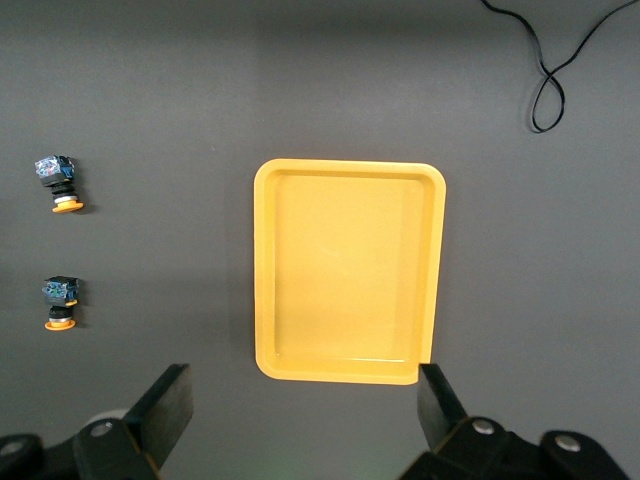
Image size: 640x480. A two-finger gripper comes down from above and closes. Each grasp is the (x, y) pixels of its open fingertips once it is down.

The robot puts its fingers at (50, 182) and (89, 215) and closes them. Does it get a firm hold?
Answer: No

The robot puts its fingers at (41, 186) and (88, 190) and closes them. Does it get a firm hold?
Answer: Yes

